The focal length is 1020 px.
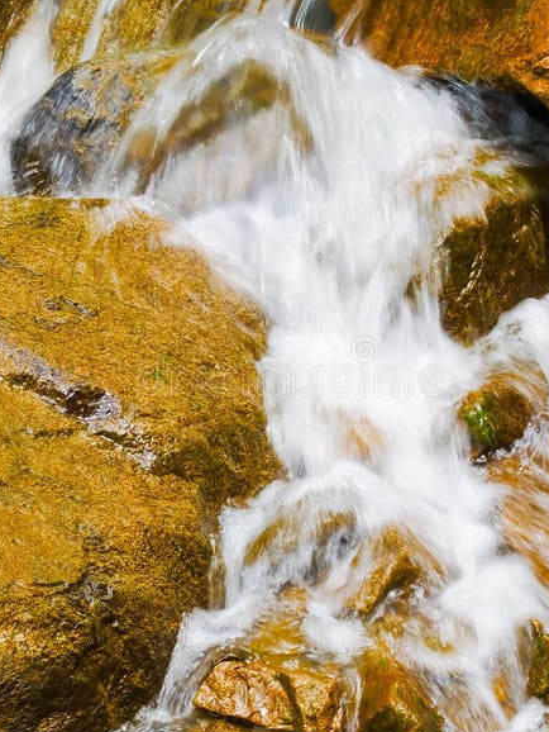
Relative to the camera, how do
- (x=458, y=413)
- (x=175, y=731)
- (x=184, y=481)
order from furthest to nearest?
(x=458, y=413), (x=184, y=481), (x=175, y=731)

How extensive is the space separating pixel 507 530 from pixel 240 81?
124 inches

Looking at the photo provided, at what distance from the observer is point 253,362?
5234 mm

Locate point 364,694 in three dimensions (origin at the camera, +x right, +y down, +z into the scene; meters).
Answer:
(0.34, 1.24, 3.85)

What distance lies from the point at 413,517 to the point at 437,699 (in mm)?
1061

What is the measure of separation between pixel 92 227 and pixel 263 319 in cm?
105

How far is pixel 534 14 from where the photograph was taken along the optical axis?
5.99 metres

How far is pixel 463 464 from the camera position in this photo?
207 inches

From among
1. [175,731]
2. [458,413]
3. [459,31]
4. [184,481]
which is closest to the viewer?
[175,731]

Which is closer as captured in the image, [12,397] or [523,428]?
[12,397]

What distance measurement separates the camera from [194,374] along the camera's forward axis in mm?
4779

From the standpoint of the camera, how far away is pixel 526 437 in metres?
5.40

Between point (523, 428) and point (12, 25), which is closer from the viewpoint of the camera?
point (523, 428)

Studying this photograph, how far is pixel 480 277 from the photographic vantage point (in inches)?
231

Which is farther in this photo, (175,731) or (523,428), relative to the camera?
(523,428)

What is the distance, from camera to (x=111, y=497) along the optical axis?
13.4ft

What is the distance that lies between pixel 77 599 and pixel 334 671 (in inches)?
41.7

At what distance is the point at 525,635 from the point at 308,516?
1101 millimetres

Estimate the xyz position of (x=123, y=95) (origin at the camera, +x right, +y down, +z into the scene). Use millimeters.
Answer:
(-933, -1668, 6305)

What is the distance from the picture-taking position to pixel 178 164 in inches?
239

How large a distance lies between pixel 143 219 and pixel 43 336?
1.21 m

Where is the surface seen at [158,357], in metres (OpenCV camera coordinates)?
(-0.53, -0.04, 4.70)

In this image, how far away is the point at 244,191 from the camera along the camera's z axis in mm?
6053
